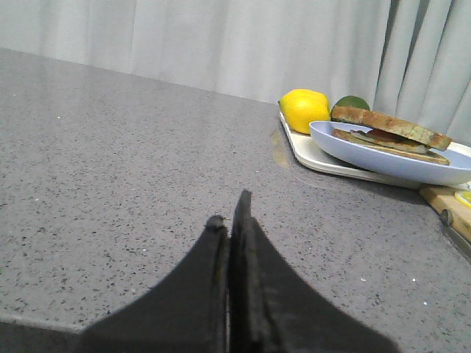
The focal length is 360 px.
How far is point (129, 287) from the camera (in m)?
0.214
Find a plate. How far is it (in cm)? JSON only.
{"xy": [381, 162], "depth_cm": 40.2}
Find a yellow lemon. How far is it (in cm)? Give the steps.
Position in the image: (299, 109)
Endpoints: (286, 121), (324, 103)
Size in pixels = sqrt((324 - 286)**2 + (121 - 103)**2) = 42 px
Actual size ~ 6.8 cm
Depth = focal length * actual size / size in pixels = 360 * 6.8 / 42 = 58.3 cm
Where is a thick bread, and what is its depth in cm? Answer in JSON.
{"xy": [346, 114], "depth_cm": 49.9}
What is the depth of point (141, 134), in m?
0.453
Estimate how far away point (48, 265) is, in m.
0.218
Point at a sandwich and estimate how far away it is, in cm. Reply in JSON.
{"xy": [393, 135], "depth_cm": 48.1}
